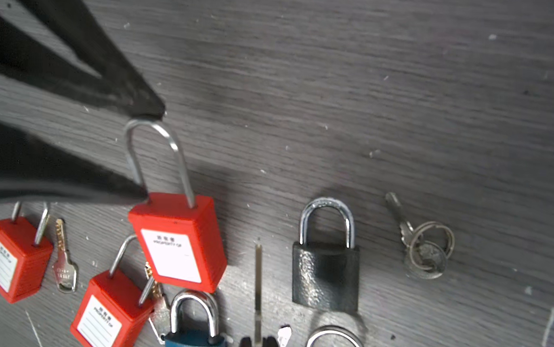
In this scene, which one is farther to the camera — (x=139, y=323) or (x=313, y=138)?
(x=139, y=323)

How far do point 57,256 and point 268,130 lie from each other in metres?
0.18

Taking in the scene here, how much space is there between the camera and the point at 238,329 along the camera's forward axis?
15.4 cm

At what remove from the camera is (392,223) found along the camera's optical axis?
0.428 feet

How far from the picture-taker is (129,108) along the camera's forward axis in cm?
10.9

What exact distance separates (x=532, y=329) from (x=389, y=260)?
60mm

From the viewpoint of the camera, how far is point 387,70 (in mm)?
129

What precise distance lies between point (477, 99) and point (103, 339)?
23.1cm

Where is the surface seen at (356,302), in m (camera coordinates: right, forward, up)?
(0.037, 0.126, -0.057)

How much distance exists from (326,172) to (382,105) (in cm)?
3.8

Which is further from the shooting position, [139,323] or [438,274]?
[139,323]

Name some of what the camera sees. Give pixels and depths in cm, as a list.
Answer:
- red padlock (181, 244): 12.5 cm

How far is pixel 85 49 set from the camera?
0.277 ft

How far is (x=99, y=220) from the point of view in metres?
0.18

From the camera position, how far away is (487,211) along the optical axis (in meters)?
0.12

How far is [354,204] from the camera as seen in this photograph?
0.14 meters

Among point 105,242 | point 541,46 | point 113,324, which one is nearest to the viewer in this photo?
point 541,46

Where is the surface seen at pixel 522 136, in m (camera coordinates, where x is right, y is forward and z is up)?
(0.098, 0.117, 0.013)
